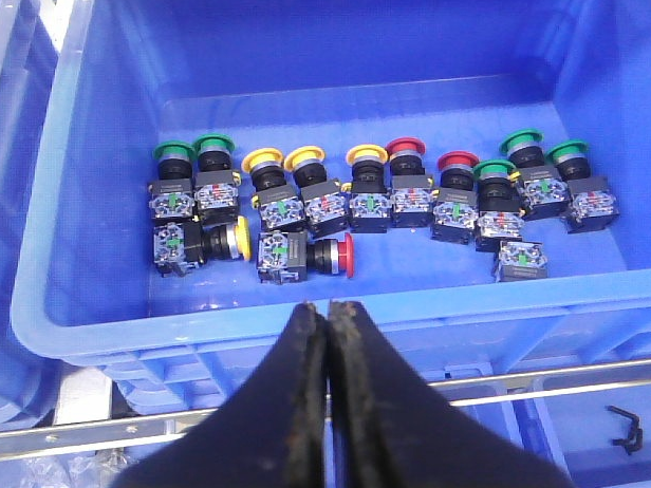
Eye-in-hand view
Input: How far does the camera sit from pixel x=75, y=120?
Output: 31.2 cm.
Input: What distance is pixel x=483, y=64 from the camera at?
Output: 53.0 cm.
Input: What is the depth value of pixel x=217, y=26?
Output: 45.2 cm.
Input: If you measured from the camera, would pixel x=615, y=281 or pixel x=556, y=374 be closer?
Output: Pixel x=615, y=281.
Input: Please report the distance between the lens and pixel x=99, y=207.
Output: 33.5 cm.
